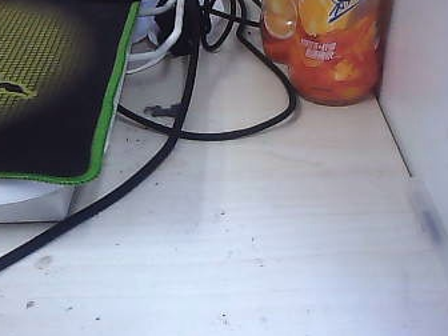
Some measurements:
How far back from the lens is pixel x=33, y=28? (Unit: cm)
39.4 cm.
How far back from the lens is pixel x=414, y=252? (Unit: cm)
31.3 cm.
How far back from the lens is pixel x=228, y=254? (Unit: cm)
31.6 cm.
